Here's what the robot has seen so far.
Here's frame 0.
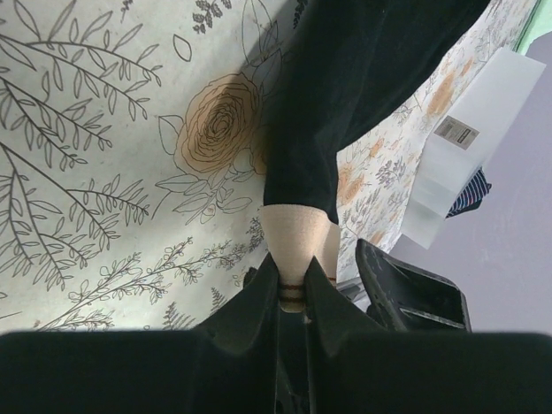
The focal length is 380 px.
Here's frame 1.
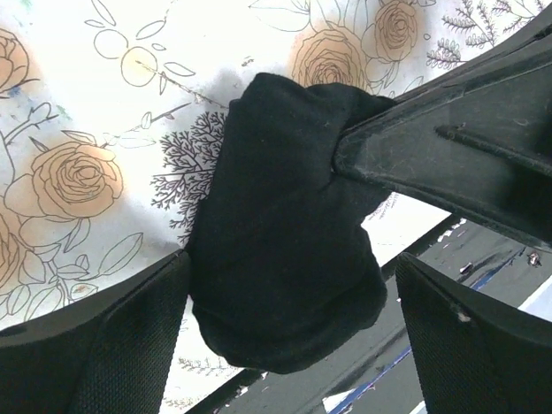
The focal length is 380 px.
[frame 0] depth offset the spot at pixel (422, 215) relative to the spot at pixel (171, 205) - 41.6 cm
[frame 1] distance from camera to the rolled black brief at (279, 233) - 13.3 cm
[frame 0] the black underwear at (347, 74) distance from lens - 14.0 cm
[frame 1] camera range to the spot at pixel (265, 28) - 14.4 cm
